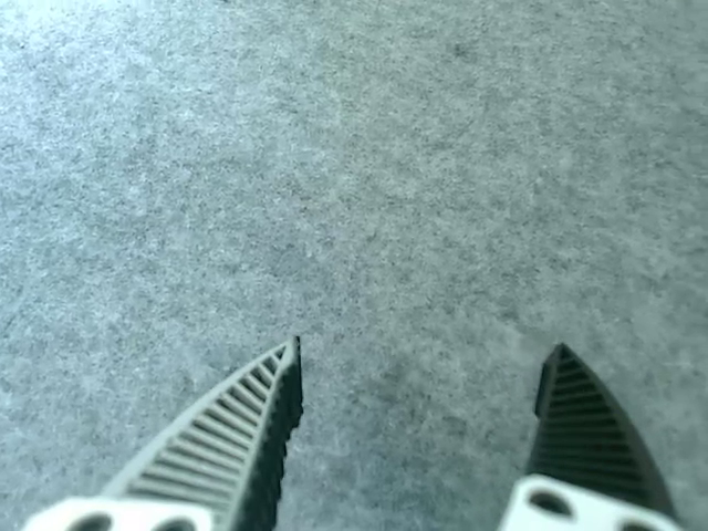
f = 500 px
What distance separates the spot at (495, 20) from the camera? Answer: around 25.6 centimetres
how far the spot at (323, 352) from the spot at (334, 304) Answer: around 1.9 centimetres
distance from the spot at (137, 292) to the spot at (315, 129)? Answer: around 10.3 centimetres
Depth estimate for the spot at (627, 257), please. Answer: around 19.9 centimetres
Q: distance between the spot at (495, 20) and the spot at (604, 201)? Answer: around 11.4 centimetres
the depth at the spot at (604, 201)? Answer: around 21.0 centimetres
